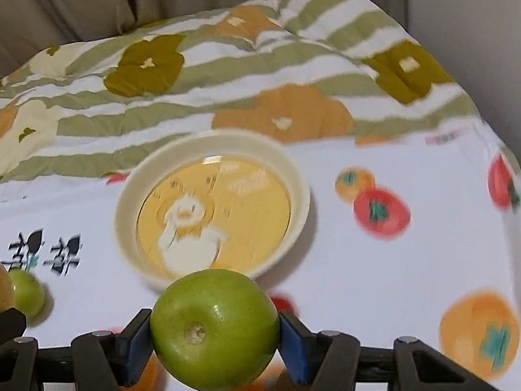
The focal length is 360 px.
[request] To decrease the gap between the small green fruit seen at x=28, y=292 and the green apple by moving only the small green fruit seen at x=28, y=292, do I sweep it left or right in the image?
[reply] right
[request] To carry the green apple over to the small green fruit seen at x=28, y=292, should the arm head toward the left side of the frame?
[reply] yes
[request] If you set aside whichever of the small green fruit seen at x=28, y=292 and the green apple is farther from the camera, is the green apple what remains?
[reply] yes
